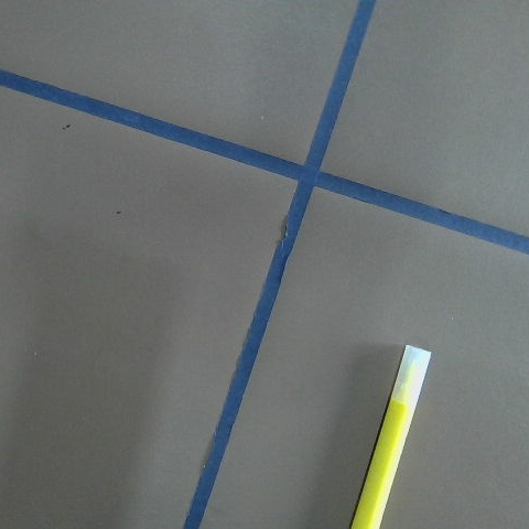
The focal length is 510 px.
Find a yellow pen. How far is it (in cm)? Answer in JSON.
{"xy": [416, 358], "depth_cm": 32.1}
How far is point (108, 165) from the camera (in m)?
0.332
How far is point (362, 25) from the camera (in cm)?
32.5
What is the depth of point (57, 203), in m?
0.334
